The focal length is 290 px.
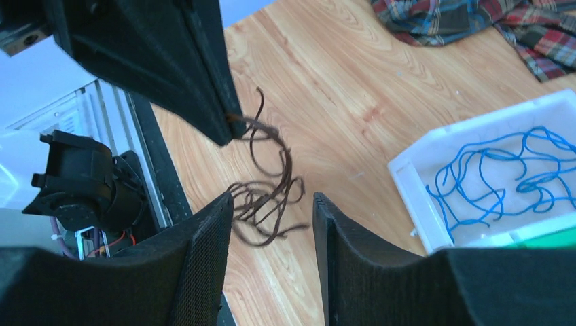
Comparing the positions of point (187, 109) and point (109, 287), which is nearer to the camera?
point (109, 287)

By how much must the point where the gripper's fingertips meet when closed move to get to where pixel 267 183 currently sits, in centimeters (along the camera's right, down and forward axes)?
(-1.8, 1.1, 24.4)

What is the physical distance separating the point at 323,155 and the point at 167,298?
34.1cm

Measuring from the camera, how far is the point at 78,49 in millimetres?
124

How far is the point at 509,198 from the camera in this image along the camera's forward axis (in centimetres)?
31.9

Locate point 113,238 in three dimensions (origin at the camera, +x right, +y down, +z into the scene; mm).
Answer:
(-232, 103, 391)

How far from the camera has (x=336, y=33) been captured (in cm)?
49.0

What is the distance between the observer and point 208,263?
0.328ft

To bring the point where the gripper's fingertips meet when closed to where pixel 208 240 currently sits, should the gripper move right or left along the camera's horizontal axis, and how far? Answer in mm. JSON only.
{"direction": "left", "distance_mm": 20}

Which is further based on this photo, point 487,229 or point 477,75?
point 477,75

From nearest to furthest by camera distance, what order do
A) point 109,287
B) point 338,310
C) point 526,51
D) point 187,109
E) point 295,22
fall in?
point 109,287, point 338,310, point 187,109, point 526,51, point 295,22

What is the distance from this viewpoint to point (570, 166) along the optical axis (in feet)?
1.007

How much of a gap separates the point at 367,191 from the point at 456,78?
0.694 ft

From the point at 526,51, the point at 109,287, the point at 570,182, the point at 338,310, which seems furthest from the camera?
the point at 526,51

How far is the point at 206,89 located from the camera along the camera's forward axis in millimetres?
129

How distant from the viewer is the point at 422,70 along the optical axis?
0.423 meters

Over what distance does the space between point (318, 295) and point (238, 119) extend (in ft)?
0.812

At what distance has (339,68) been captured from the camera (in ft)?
1.497

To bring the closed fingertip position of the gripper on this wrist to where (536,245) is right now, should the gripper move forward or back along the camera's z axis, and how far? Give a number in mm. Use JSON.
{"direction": "forward", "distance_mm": 83}

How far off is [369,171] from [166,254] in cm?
33.1

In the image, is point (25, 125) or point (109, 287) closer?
point (109, 287)

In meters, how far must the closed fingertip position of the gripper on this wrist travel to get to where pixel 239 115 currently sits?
0.046

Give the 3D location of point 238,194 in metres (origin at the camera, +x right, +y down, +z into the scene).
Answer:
(-0.062, 0.045, 0.392)

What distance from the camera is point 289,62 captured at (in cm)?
48.3

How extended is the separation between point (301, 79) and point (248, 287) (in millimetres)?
309

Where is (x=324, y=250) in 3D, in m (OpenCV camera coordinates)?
(0.014, 0.033, 0.108)

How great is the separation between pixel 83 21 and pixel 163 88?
4.0 cm
